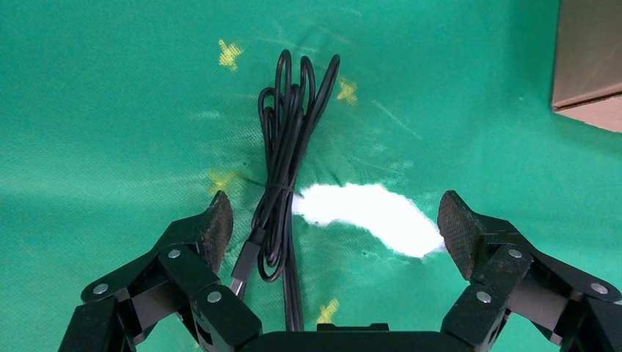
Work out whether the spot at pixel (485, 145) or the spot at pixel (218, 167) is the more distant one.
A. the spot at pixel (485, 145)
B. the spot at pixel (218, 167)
A. the spot at pixel (485, 145)
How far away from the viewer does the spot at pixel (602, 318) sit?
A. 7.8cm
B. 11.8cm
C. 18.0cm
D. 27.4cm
A. 7.8cm
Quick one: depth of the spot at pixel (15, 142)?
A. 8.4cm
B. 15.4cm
B. 15.4cm
